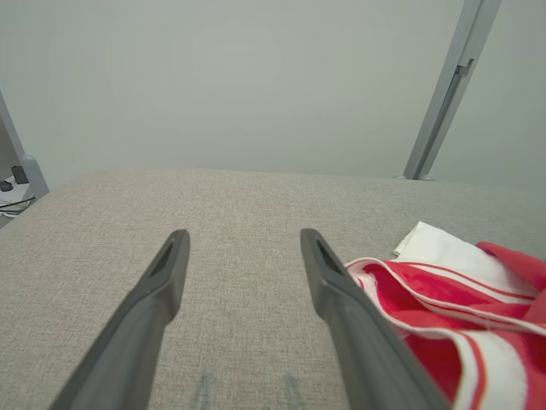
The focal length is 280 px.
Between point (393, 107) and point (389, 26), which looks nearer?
point (389, 26)

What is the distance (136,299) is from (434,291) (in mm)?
184

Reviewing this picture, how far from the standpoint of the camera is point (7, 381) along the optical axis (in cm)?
14.0

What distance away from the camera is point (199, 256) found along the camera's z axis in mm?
233

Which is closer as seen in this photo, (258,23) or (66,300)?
(66,300)

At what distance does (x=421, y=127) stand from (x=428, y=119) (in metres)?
0.020

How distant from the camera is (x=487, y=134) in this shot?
0.669 meters

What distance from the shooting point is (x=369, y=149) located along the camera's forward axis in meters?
0.681

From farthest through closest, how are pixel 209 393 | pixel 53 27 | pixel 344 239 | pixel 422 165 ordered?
1. pixel 422 165
2. pixel 53 27
3. pixel 344 239
4. pixel 209 393

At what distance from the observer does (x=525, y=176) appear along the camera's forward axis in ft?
2.367

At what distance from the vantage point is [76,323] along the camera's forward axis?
0.571 ft

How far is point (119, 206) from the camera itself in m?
0.300

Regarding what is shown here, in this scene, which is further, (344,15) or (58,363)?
(344,15)

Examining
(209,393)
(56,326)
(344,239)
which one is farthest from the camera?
(344,239)

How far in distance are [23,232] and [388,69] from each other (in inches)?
26.02

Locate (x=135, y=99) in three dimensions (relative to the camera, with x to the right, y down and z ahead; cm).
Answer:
(-30.8, -23.6, 61.0)

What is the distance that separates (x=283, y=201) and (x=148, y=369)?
0.882ft

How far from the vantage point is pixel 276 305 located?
19.6cm

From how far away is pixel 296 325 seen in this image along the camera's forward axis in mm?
184

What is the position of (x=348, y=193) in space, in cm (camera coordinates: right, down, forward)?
(9.4, -1.4, 35.9)

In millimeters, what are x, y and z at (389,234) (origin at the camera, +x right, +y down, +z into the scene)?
(112, 29, 277)

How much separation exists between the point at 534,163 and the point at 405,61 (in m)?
0.429

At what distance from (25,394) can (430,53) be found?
0.747 m
